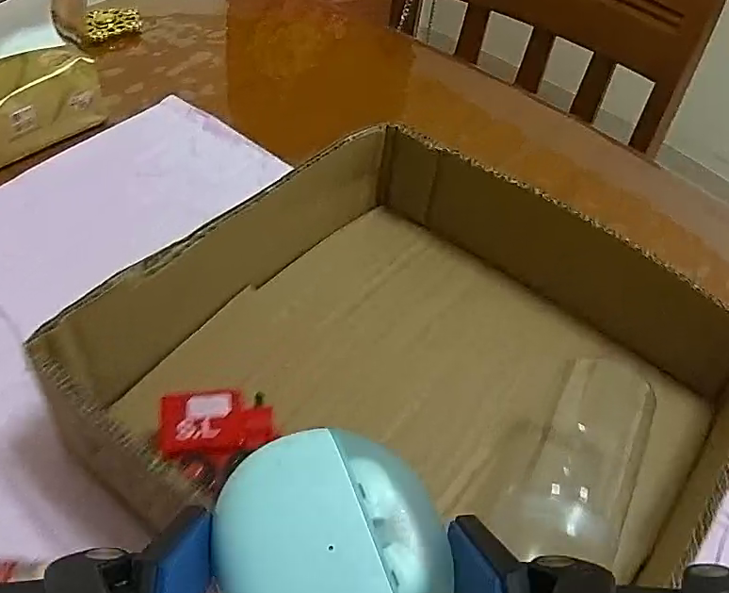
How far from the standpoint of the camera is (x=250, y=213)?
340 mm

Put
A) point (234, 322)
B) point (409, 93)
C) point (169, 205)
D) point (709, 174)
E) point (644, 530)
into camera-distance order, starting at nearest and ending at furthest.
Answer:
point (644, 530)
point (234, 322)
point (169, 205)
point (409, 93)
point (709, 174)

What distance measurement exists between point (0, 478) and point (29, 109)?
10.95 inches

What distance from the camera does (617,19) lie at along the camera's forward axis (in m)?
0.722

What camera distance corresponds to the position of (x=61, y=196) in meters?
0.440

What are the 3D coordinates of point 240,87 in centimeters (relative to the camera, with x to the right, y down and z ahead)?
(-10.1, -17.5, 56.0)

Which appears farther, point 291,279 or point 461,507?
point 291,279

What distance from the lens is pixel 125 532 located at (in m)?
0.285

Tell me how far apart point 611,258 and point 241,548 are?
29.4 cm

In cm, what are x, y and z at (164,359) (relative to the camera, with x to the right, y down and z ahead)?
(-9.9, 3.0, 33.6)

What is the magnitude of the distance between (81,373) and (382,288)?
171 mm

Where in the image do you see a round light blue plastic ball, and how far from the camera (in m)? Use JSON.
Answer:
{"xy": [325, 563], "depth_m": 0.114}

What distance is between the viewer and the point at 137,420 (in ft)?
1.028

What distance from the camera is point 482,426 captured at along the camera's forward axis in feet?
1.086

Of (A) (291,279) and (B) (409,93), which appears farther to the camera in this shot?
(B) (409,93)

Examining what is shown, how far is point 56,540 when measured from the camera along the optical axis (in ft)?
0.905

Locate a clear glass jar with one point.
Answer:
[581,452]

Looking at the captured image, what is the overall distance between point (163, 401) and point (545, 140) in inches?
15.56

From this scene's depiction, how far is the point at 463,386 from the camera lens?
348mm
